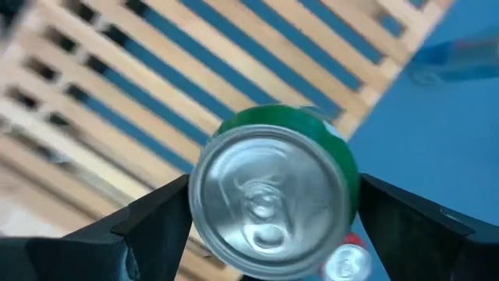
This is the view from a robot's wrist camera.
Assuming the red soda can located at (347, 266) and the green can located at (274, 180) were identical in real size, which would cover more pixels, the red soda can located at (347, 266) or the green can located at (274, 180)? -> the green can
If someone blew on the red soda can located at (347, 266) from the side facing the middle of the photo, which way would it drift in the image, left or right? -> right
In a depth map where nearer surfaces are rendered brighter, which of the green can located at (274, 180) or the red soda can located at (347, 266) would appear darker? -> the red soda can
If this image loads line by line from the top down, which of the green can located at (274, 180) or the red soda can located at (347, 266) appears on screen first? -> the green can
